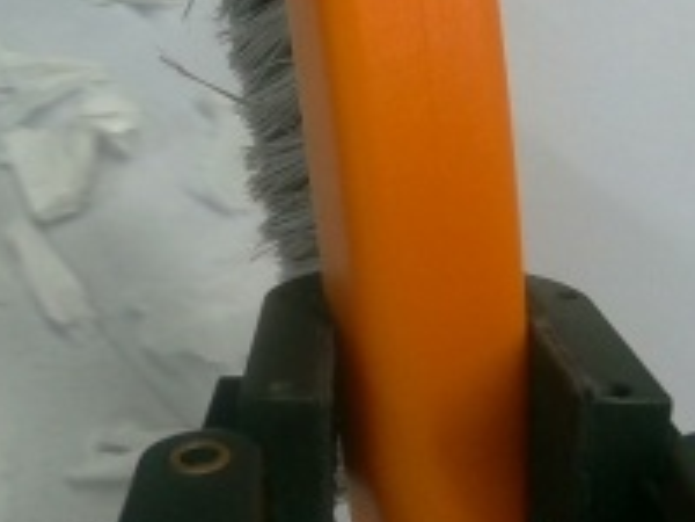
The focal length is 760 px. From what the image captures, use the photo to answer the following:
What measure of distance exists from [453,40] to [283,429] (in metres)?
0.044

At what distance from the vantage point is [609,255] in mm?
255

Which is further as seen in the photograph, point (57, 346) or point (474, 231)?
point (57, 346)

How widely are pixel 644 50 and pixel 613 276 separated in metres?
0.112

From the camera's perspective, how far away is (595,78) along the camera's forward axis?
29.8 cm

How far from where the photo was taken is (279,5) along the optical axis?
0.106m

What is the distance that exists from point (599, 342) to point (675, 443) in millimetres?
15

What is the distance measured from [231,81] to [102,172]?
0.194ft

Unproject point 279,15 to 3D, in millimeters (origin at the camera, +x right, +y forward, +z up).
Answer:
(-9, 108, 34)

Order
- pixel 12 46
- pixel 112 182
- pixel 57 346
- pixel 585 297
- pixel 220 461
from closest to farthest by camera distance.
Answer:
pixel 220 461
pixel 585 297
pixel 57 346
pixel 112 182
pixel 12 46

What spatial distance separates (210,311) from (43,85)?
0.352 ft

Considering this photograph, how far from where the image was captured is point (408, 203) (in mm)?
83

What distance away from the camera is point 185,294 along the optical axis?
0.762ft

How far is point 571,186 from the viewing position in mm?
269

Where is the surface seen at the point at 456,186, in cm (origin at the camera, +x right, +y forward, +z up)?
(1.2, 8.3, 0.8)

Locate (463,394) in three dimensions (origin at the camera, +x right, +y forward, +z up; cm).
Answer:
(1.3, 8.6, -1.5)

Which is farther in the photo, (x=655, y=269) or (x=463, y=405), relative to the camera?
(x=655, y=269)

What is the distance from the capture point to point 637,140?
283mm

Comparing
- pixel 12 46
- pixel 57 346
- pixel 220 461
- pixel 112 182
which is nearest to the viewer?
pixel 220 461

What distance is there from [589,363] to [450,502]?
0.023 meters

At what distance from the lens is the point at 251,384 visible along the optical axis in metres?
0.078

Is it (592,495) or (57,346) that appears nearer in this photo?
(592,495)

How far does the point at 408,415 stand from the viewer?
0.086 m
